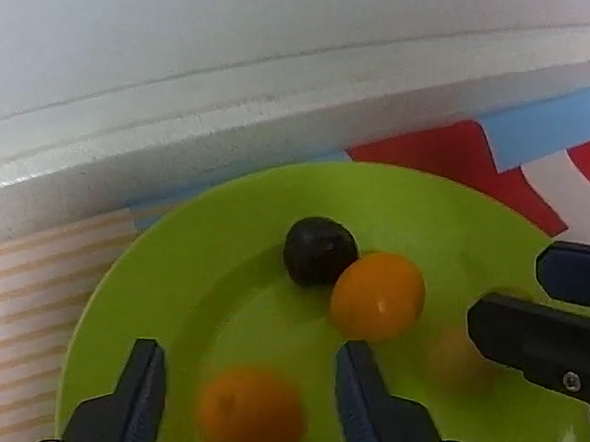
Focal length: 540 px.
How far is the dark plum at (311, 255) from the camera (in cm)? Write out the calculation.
True size ≈ 2.8 cm
Edges: (290, 279), (340, 224)
Size in the image = √((340 − 290)² + (279 − 224)²) = 74 px
Distance = focal length × true size / size in the image = 540 × 2.8 / 74 = 20.4 cm
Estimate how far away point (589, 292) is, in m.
0.135
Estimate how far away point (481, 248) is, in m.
0.216
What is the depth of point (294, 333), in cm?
19.5
